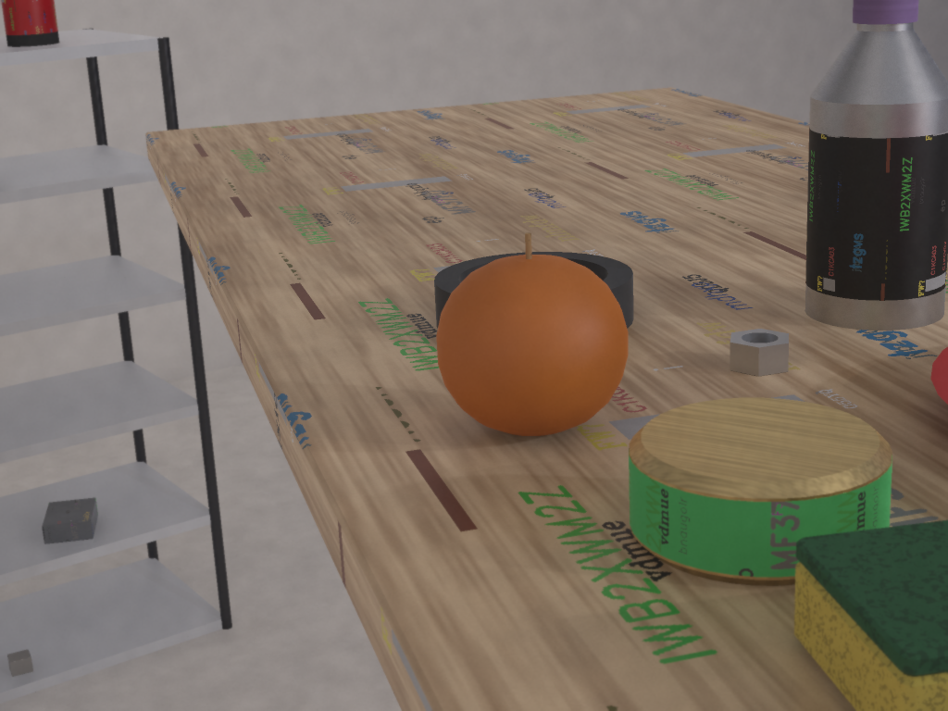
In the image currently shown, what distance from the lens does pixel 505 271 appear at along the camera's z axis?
56.0 cm

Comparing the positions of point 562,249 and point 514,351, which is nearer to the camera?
point 514,351

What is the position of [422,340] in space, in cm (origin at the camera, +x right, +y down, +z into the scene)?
(-2.6, -0.8, 71.8)

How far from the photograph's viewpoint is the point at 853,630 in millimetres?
369

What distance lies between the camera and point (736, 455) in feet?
1.503

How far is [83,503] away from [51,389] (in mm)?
183

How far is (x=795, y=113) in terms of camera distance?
425.4 cm

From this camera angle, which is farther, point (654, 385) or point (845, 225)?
point (845, 225)

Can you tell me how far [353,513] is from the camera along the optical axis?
20.33 inches

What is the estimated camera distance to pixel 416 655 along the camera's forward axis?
0.416 meters

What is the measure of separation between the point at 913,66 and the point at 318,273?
1.186 ft

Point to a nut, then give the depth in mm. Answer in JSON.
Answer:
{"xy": [759, 352], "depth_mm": 636}

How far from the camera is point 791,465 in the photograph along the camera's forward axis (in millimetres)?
449

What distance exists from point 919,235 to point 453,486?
28.5 cm

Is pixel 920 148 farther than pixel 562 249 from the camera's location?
No

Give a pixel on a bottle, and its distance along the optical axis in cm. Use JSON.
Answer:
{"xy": [879, 179], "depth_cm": 67.6}

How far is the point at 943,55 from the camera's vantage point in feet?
15.014

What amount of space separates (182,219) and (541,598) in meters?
0.711

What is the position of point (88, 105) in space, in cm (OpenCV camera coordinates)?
(-81.2, -52.8, 304.0)
